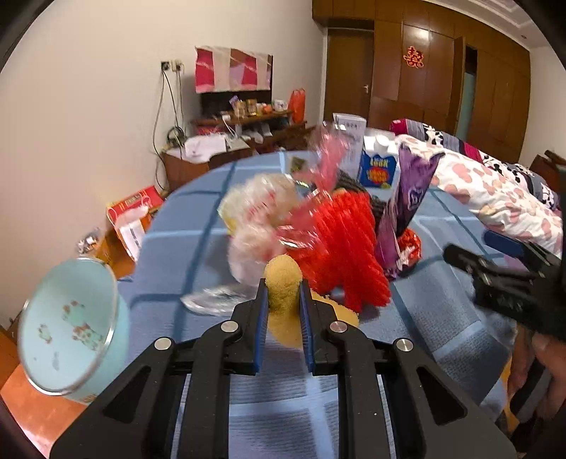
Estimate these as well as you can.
(1) What's the camera's distance to the spot at pixel x=247, y=206?
Options: 18.8 cm | 50.3 cm | 11.5 cm | 30.7 cm
Solution: 18.8 cm
(2) How far does the camera sit from the spot at pixel x=205, y=234?
Options: 18.2 cm | 26.6 cm
Solution: 26.6 cm
(3) Compute the norm of the vector from the spot at pixel x=413, y=72 to the spot at pixel x=360, y=337.
Options: 525.5 cm | 164.6 cm | 242.4 cm | 356.9 cm
Solution: 356.9 cm
(4) How far into the scene is the spot at pixel x=413, y=72, counting from the camera?
Options: 206.9 cm | 51.6 cm | 103.3 cm | 414.5 cm
Solution: 206.9 cm
(5) Camera-to-spot at pixel x=360, y=337 range?
Options: 3.0 cm | 4.6 cm | 10.8 cm | 7.0 cm
Solution: 7.0 cm
